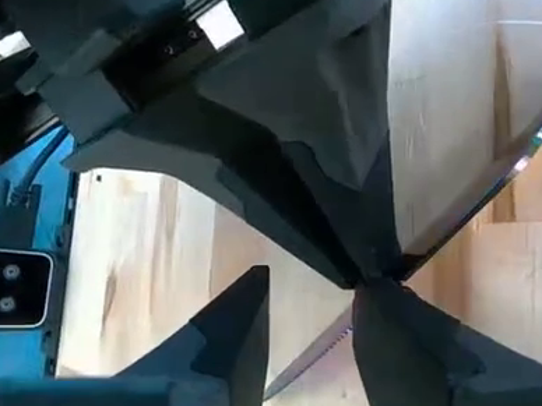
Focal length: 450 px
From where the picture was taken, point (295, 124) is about 89 millimeters away.
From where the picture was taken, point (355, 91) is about 85 millimeters away.
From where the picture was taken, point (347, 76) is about 83 millimeters away.
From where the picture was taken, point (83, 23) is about 75 millimeters away.
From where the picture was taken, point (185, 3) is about 81 millimeters away.
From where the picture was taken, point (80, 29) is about 76 millimeters away.
